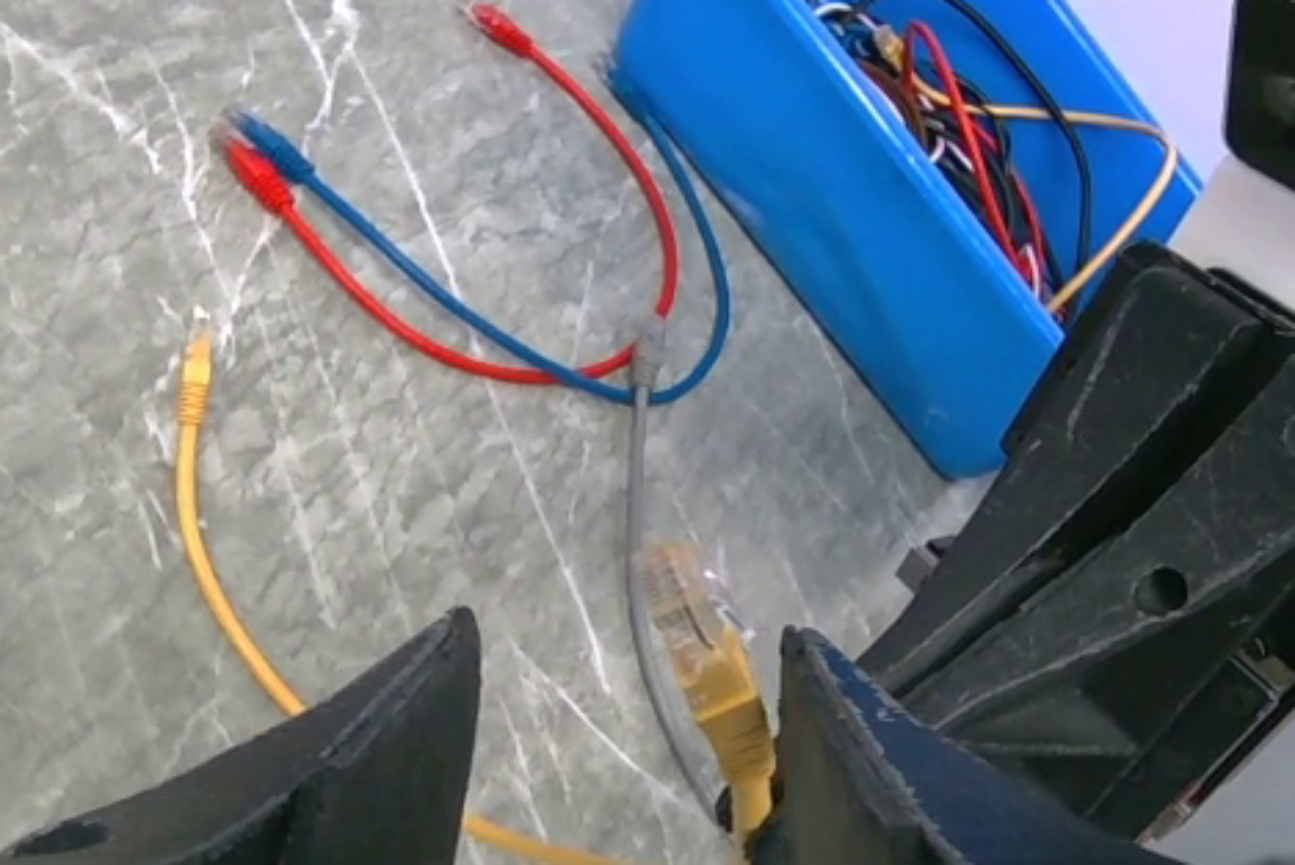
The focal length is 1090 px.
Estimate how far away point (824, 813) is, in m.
0.11
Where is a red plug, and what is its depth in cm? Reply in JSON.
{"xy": [247, 164], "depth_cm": 44.7}
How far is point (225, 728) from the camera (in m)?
0.37
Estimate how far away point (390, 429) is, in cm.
44.7
